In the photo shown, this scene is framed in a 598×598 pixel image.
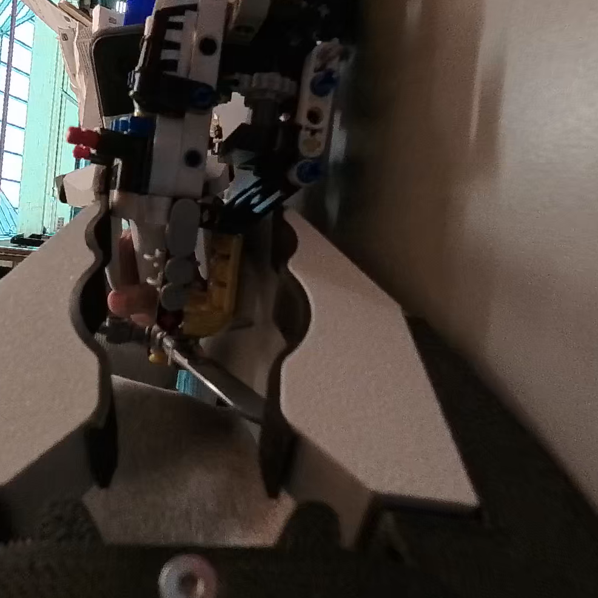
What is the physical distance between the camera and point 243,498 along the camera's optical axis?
0.675 ft

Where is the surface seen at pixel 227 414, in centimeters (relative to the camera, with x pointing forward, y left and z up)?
(26.4, 4.2, -6.0)

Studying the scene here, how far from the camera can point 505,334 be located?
9.2 centimetres

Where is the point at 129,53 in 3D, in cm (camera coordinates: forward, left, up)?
(26.6, 10.3, 14.9)

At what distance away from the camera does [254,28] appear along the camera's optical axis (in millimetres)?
121

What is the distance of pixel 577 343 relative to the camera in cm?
8.0

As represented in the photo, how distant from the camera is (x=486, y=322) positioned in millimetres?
96

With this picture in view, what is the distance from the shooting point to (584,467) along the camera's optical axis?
0.257 feet

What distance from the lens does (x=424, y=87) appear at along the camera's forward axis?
0.382ft

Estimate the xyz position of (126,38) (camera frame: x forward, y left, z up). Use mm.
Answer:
(262, 104, 156)

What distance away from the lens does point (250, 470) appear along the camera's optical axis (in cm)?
22.1

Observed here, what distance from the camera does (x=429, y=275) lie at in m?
0.112
